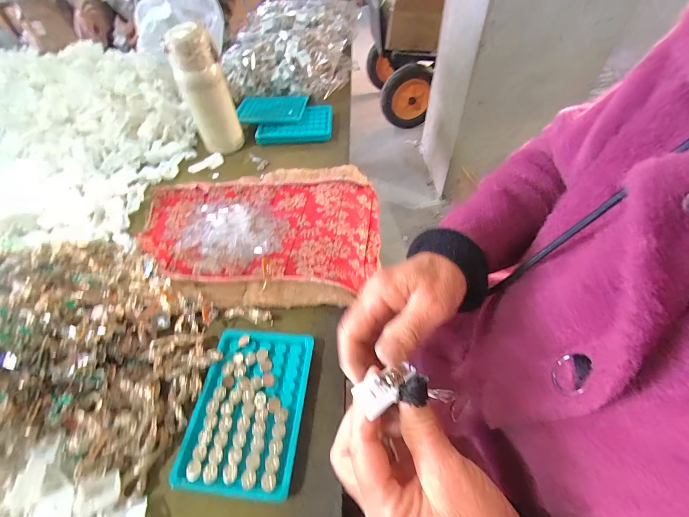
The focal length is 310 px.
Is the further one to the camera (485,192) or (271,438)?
(485,192)

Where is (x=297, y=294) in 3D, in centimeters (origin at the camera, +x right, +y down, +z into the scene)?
(-5.3, 4.0, 34.6)

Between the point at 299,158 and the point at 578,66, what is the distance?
3.540ft

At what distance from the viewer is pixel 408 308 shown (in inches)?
9.29

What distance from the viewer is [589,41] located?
0.961 meters

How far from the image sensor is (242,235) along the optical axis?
40.5cm

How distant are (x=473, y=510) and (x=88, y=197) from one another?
57.5 centimetres

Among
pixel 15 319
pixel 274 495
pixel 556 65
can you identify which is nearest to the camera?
pixel 274 495

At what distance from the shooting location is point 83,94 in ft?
1.690

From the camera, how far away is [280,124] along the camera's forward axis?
555 mm

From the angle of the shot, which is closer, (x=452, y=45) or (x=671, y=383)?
(x=671, y=383)

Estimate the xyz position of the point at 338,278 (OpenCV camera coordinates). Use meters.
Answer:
(-0.006, 0.023, 0.354)

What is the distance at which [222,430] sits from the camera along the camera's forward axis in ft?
0.855

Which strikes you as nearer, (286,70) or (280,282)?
(280,282)

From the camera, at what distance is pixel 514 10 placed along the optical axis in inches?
34.65

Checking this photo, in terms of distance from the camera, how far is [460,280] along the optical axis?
0.239 meters

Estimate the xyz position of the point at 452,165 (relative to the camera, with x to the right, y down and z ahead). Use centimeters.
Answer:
(43.9, -37.7, 125.7)

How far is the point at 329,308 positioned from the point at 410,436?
0.541 ft

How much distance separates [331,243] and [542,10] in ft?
3.406

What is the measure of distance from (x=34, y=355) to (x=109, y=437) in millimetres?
99

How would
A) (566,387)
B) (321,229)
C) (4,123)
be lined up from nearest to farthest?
(566,387), (321,229), (4,123)

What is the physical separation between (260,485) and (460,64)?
147.6 centimetres

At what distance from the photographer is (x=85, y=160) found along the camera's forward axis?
0.483 metres
